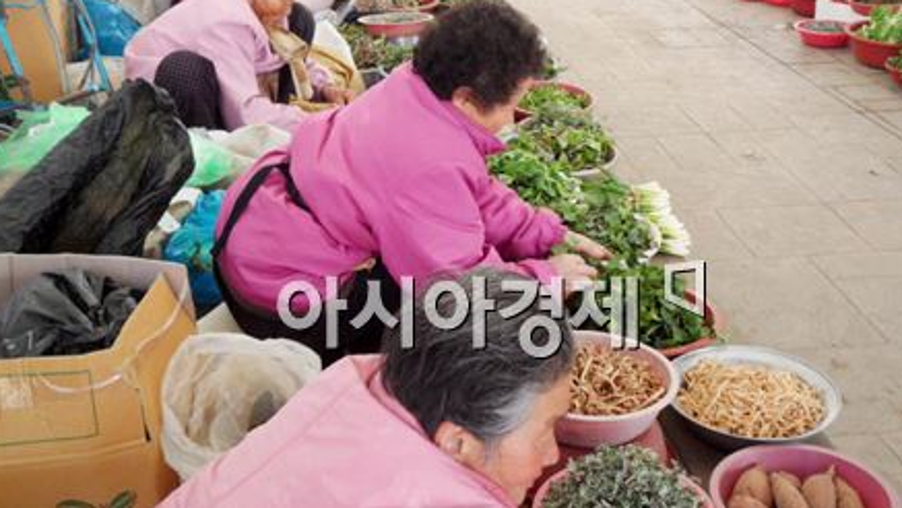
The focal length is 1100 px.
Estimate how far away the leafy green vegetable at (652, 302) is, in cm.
333.4
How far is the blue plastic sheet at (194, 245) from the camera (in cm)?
342.0
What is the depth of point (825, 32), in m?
7.441
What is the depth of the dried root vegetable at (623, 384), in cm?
295.3
